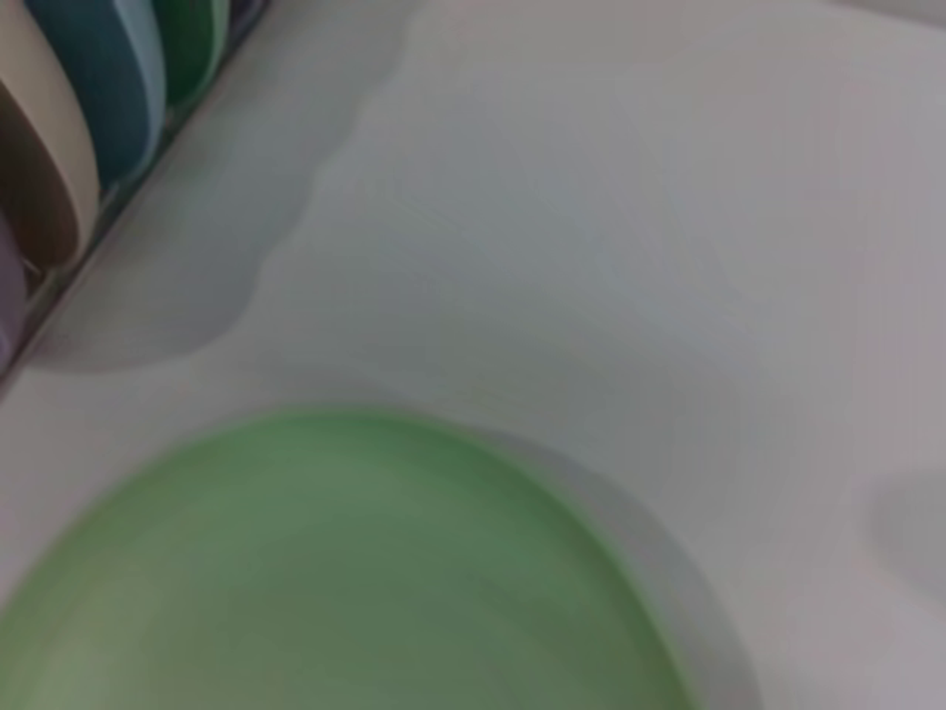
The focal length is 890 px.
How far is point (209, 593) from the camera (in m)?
0.275
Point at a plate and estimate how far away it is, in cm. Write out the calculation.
Pixel: (339, 576)
Edges: (42, 562), (614, 562)
Apparent size = 614 - 42 = 572 px
Real size: about 17.9 cm
Depth = focal length * real size / apparent size = 890 * 17.9 / 572 = 27.9 cm
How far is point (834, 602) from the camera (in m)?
0.256
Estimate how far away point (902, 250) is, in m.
0.297
